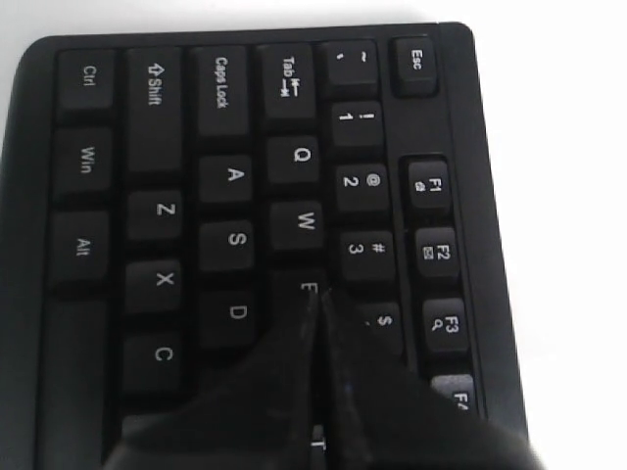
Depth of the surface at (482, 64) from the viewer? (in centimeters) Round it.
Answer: I'd say 16 centimeters.
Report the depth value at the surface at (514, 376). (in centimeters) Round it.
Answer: I'd estimate 13 centimeters.
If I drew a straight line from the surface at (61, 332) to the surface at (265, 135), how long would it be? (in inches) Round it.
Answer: Just about 3 inches.
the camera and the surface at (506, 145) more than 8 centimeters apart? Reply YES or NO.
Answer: YES.
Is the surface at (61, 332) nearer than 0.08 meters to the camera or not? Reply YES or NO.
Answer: NO.
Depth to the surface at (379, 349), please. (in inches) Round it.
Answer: It's about 3 inches away.
